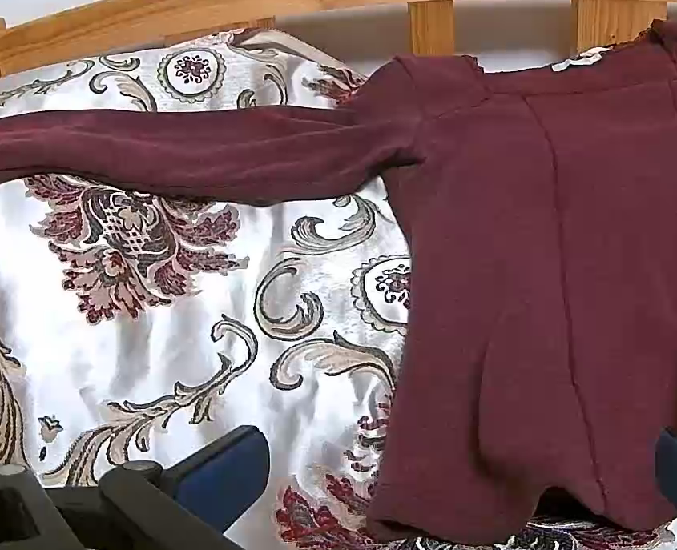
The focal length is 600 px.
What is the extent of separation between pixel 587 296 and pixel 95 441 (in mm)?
289

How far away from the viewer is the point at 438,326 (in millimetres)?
332

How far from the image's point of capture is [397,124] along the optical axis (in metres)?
0.497

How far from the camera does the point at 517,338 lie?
0.314 meters

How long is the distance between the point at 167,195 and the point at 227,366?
6.26 inches

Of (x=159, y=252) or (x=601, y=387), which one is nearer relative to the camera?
(x=601, y=387)

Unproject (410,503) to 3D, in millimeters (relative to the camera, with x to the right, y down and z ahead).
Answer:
(28, 98, 243)

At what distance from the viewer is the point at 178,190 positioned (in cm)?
42.9

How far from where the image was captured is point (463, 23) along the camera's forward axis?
0.617 meters

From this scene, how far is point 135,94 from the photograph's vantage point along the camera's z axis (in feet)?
1.578

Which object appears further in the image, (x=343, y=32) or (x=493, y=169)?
(x=343, y=32)

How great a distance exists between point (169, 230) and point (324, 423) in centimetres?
19.5

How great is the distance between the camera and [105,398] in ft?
0.989

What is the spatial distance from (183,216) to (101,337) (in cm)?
13.1

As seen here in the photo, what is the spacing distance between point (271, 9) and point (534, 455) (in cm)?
51.4

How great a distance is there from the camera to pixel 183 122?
1.556ft

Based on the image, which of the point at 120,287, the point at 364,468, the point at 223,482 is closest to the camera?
the point at 223,482

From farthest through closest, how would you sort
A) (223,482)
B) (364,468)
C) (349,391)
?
1. (349,391)
2. (364,468)
3. (223,482)

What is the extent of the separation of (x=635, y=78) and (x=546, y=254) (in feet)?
0.906

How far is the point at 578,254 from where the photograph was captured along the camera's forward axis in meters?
0.364

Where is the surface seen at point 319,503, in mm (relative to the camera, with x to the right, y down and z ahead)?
(-11, 100, 251)

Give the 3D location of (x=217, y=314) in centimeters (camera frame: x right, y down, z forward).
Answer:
(-7.6, 2.4, 36.7)

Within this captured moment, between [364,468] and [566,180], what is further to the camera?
[566,180]
